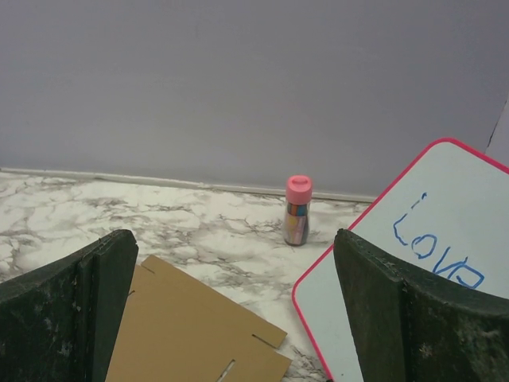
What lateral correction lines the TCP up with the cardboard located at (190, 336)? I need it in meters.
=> left 0.071 meters
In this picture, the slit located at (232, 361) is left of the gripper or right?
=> left
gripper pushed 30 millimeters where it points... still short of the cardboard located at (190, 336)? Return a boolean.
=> true
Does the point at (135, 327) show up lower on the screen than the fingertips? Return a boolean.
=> true
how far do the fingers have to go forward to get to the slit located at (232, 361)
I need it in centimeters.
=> about 3.8 centimeters
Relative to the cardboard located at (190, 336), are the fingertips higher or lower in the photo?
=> higher
